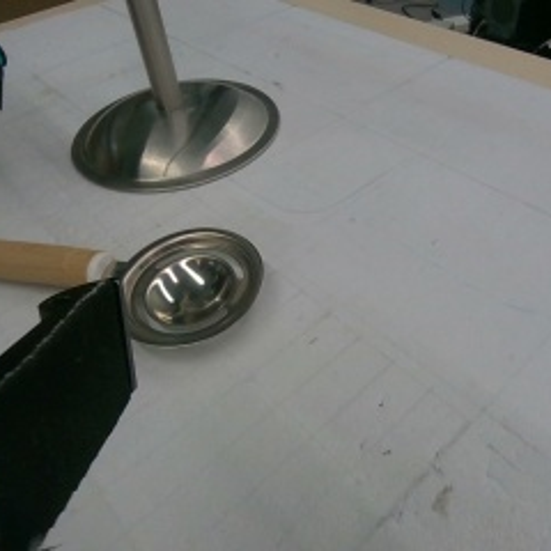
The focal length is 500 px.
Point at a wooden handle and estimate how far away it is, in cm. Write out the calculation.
Location: (14, 260)
Edges: (7, 278), (11, 241)
Apparent span = sqrt((11 - 7)^2 + (278 - 241)^2) = 37 px
Physical span ≈ 1.9 cm
Distance = focal length * physical span / apparent span = 500 * 1.9 / 37 = 25.7 cm
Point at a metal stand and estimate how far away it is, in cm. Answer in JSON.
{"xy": [180, 132], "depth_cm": 34.5}
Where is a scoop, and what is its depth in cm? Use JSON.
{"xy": [189, 281], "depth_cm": 24.1}
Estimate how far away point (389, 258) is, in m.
0.255
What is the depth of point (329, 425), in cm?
19.5
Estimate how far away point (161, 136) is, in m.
0.342
